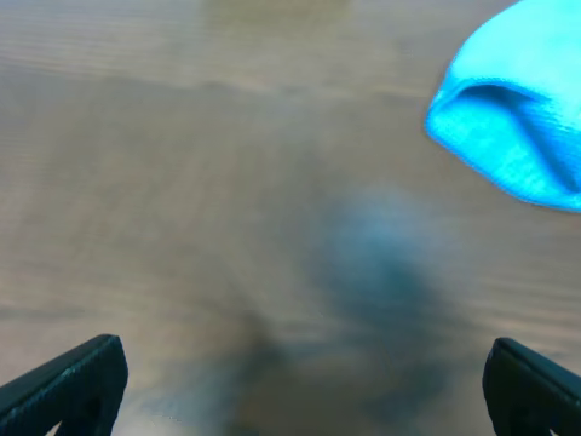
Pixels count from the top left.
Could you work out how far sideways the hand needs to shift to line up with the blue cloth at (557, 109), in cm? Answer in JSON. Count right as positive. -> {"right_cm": 16.5}
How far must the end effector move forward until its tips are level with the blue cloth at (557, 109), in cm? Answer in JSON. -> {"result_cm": 18.6}
